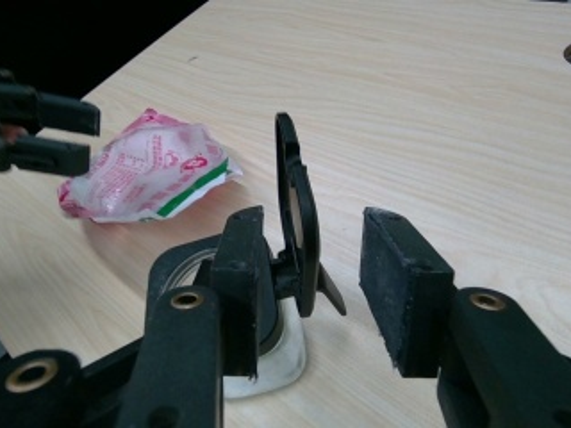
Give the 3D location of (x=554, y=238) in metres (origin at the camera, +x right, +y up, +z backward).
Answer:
(0.184, -0.017, -0.267)

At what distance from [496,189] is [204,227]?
24.2 cm

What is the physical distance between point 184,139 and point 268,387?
20.9 centimetres

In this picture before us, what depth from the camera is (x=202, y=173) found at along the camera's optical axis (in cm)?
30.3

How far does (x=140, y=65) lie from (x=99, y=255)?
0.333m

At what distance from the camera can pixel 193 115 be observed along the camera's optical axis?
45.6 cm

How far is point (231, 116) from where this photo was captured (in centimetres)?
43.6

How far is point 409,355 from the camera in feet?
0.253

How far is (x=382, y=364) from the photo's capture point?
9.61 inches

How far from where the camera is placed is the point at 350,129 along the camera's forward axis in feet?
1.241

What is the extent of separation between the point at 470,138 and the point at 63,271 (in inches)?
15.21

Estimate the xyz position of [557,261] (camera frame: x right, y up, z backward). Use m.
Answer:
(0.179, -0.031, -0.257)

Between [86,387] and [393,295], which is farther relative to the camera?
[393,295]

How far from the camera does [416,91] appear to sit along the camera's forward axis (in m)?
0.388

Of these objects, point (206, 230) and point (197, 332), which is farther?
point (206, 230)

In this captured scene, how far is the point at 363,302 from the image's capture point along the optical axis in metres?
0.271

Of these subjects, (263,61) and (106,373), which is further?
(263,61)
